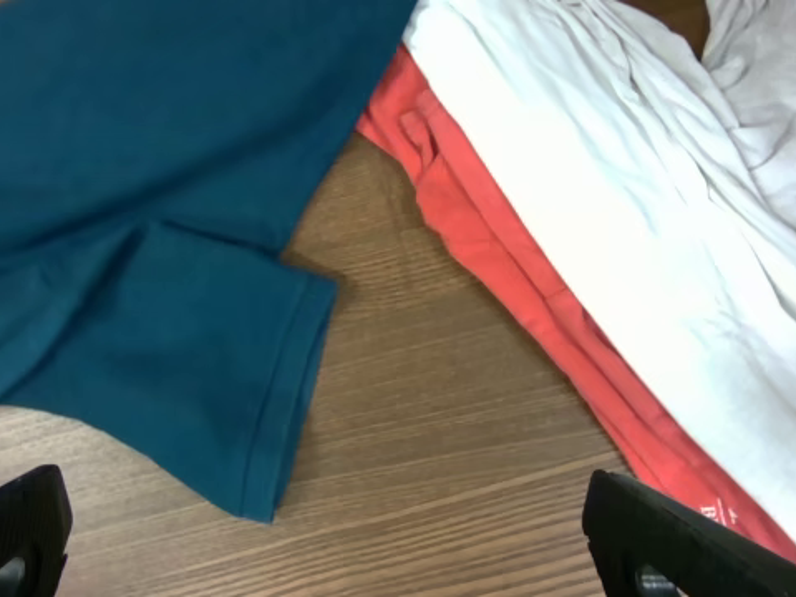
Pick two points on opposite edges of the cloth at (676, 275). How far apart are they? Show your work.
Actual size ≈ 11.6 cm
Opposite edges: (601, 327), (770, 211)
Size in pixels = √((770 − 601)² + (327 − 211)²) = 205 px
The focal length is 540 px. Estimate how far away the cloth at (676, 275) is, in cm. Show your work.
Distance = focal length × actual size / size in pixels = 540 × 11.6 / 205 = 30.6 cm
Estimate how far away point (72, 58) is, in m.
0.37
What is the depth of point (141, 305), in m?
0.35
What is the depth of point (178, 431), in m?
0.34
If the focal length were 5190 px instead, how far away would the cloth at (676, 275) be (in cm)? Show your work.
Distance = focal length × actual size / size in pixels = 5190 × 11.6 / 205 = 293.7 cm
